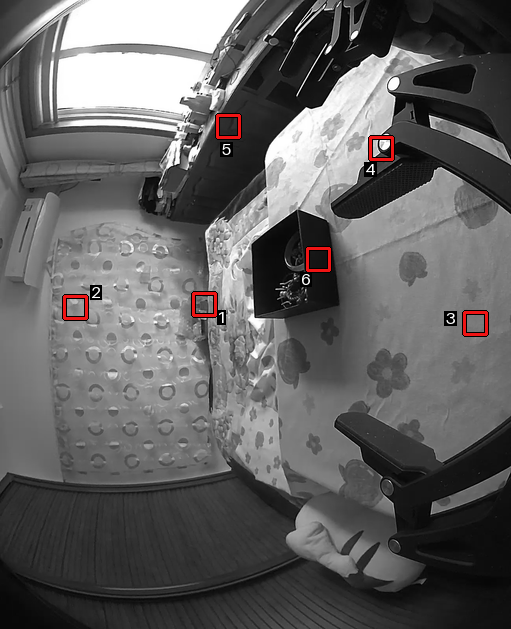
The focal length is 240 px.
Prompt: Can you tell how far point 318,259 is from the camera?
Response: 29.5 cm.

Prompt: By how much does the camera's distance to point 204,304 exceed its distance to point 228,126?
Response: 83.8 cm.

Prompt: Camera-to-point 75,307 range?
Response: 155.8 cm.

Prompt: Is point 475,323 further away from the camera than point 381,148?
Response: Yes.

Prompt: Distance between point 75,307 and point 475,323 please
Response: 227.8 cm.

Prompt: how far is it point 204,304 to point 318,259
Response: 177.4 cm.

